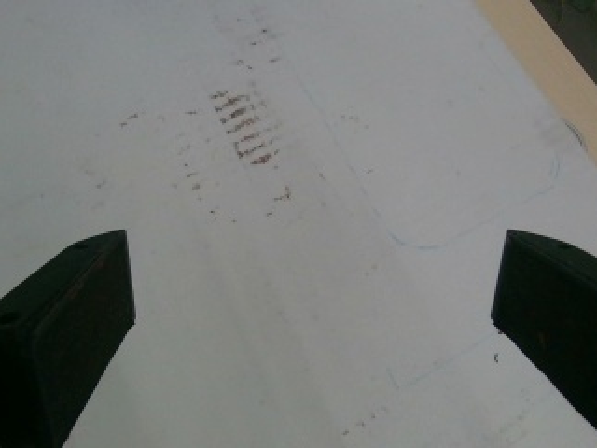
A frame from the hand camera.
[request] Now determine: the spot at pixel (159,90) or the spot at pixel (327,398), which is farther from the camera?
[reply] That would be the spot at pixel (159,90).
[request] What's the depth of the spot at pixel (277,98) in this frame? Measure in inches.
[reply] Around 13.1 in.
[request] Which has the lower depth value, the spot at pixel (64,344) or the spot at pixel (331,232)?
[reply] The spot at pixel (64,344) is in front.
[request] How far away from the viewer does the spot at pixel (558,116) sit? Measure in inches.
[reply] Estimated at 14.8 in.
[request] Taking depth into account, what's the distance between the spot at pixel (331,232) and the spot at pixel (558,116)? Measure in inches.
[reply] About 9.6 in apart.
